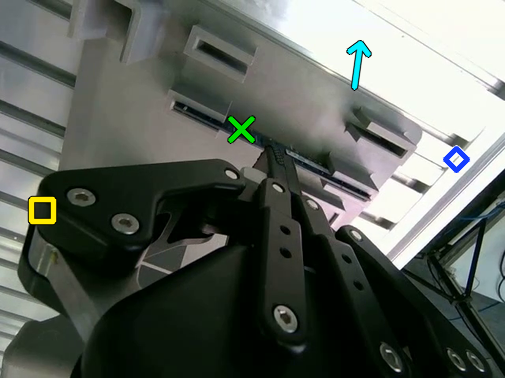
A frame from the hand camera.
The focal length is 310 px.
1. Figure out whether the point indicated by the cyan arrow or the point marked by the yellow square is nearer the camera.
That would be the point marked by the yellow square.
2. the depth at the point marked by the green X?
The camera is 0.199 meters from the point marked by the green X.
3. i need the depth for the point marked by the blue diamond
0.222 meters, roughly.
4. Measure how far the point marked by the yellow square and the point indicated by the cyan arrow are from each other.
0.183 meters or so.
